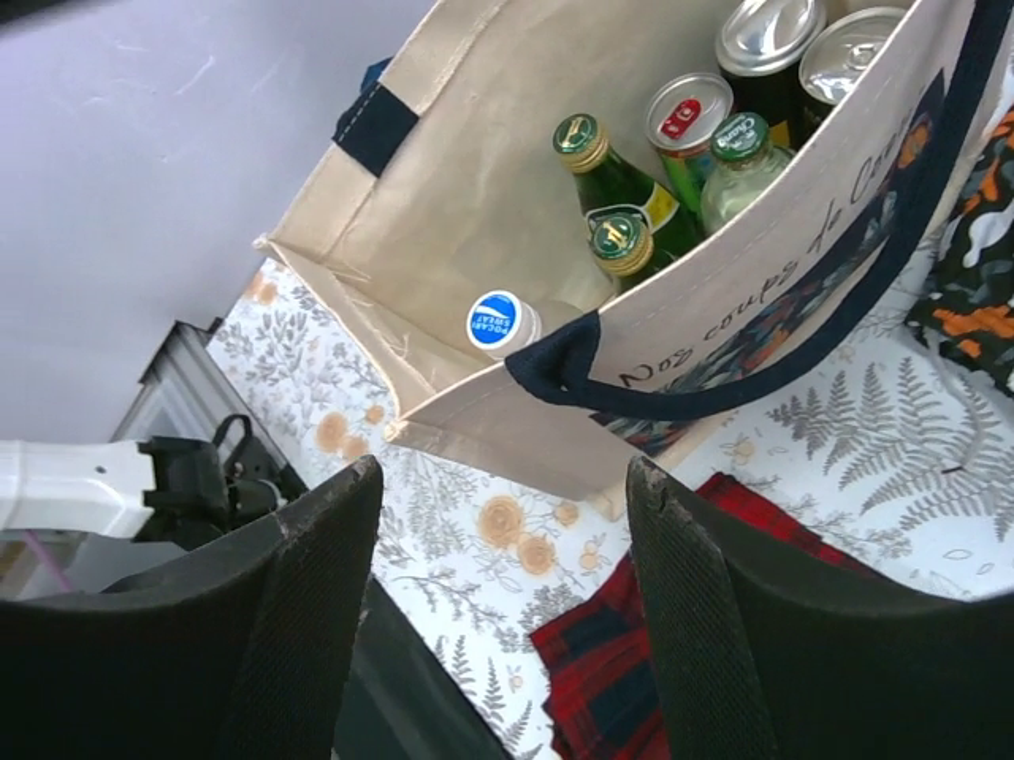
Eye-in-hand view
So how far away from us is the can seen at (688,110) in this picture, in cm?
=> 35.5cm.
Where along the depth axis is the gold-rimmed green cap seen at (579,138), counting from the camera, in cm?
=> 31.8cm.
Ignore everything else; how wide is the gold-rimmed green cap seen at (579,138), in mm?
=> 24mm.
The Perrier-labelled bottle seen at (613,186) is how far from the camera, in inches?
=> 13.7in.
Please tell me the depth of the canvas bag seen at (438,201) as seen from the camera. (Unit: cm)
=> 34.7cm.
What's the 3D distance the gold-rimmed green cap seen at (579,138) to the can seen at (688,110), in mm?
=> 82mm.
